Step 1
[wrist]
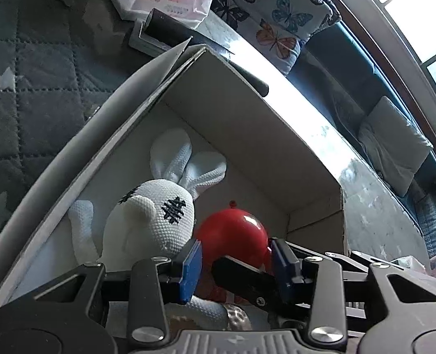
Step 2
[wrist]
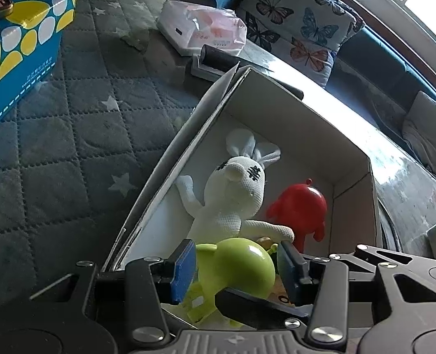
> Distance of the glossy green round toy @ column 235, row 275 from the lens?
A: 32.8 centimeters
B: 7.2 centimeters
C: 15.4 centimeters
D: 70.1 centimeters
C
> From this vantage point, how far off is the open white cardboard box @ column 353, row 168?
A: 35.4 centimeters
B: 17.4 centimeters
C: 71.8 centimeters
A
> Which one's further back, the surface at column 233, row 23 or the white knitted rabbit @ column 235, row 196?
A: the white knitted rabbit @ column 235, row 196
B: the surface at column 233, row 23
B
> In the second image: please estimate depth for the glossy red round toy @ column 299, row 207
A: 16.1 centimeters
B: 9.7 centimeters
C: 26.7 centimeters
C
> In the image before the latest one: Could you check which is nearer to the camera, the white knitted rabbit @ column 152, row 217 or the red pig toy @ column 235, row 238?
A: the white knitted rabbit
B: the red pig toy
A
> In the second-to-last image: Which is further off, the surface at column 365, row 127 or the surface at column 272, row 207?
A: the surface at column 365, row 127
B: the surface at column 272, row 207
A
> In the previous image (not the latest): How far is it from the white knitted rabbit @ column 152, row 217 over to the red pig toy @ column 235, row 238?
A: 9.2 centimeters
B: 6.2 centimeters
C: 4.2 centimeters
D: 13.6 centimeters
B
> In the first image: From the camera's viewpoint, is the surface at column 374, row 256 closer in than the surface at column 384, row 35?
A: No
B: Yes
B
